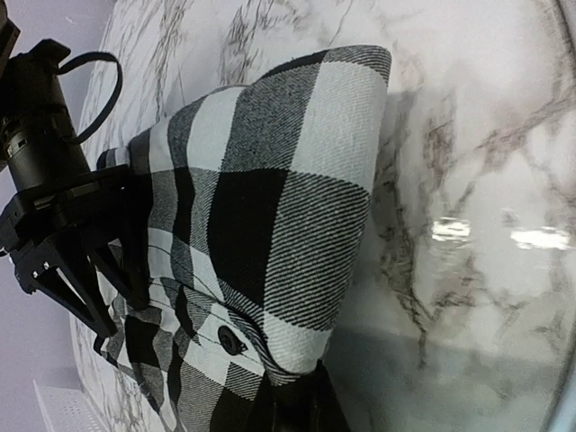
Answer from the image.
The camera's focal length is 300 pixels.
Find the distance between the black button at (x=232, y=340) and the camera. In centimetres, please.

Roughly 12.7 centimetres.

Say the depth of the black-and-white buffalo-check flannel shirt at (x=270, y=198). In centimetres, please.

Roughly 9.1 centimetres.

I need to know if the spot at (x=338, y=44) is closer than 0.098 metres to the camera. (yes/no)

No.

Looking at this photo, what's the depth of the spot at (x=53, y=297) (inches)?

Roughly 6.0 inches.

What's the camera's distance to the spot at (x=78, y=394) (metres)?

Roughly 0.442 metres.

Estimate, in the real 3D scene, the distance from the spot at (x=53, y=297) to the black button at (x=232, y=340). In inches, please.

Roughly 5.2 inches.

